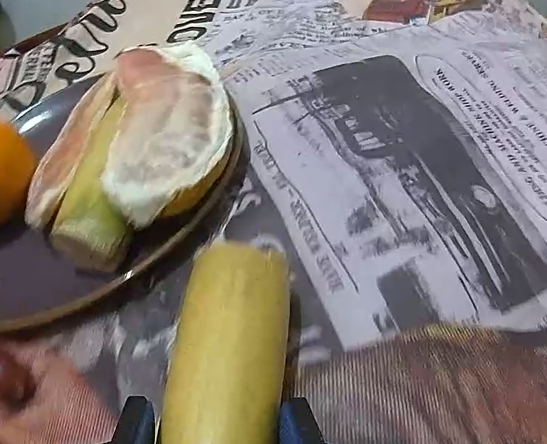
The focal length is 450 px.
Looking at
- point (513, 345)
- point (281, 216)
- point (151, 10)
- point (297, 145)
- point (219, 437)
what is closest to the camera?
point (219, 437)

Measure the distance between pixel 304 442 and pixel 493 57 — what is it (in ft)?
0.875

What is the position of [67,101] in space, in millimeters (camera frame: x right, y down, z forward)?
(-133, -86, 270)

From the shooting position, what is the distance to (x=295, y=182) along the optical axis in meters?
0.196

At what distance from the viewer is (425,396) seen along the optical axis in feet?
0.418

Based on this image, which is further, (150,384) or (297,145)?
(297,145)

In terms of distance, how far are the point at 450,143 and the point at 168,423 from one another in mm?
180

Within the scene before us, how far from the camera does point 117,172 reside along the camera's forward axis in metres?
0.169

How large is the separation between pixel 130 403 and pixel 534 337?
0.471 feet

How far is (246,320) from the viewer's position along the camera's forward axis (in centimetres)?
11.9

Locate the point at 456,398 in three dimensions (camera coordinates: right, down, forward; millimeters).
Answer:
(60, 53, 127)

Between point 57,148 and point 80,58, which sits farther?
point 80,58

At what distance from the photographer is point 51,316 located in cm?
15.6

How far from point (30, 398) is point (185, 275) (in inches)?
3.07

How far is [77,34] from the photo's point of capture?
44.0 cm

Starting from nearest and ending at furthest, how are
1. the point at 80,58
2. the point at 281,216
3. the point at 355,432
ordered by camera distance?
the point at 355,432 → the point at 281,216 → the point at 80,58

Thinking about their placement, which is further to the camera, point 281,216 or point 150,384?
point 281,216

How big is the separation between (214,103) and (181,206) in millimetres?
58

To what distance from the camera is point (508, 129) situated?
8.61 inches

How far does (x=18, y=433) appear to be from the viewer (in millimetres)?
132

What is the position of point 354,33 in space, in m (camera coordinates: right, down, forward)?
(0.063, -0.142, 0.313)

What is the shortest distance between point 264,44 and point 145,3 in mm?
248

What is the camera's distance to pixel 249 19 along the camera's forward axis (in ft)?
1.336
